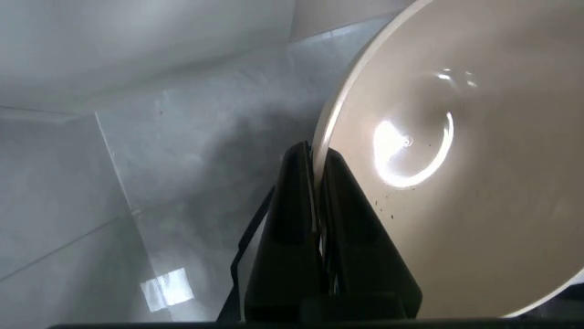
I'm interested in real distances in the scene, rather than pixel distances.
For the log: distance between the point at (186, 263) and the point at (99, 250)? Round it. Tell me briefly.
They're about 19 cm apart.

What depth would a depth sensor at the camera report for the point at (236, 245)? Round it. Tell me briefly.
Depth: 71 cm.

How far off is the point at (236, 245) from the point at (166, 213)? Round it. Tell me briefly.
My estimate is 18 cm.

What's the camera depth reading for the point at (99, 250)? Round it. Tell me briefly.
The point at (99, 250) sits about 57 cm away.

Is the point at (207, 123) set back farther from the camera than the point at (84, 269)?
yes

